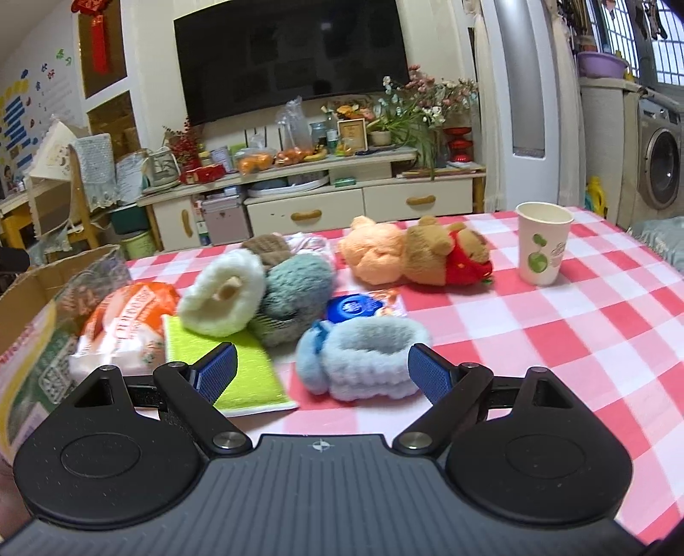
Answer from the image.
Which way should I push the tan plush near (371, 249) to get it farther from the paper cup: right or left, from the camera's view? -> left
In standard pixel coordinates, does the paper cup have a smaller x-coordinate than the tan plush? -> no
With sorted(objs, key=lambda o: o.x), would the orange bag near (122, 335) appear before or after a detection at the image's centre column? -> before
